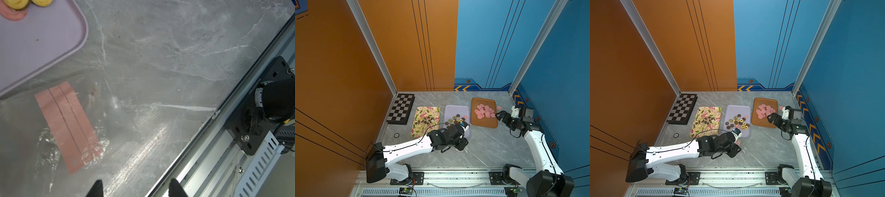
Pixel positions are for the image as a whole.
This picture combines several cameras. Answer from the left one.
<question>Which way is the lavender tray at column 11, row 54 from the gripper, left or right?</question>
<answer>I'd say left.</answer>
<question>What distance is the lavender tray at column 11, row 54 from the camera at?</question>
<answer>Depth: 194 mm.</answer>
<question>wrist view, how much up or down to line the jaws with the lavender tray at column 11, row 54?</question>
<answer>Around 42 mm up, I think.</answer>
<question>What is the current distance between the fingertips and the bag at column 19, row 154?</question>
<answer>That's about 162 mm.</answer>
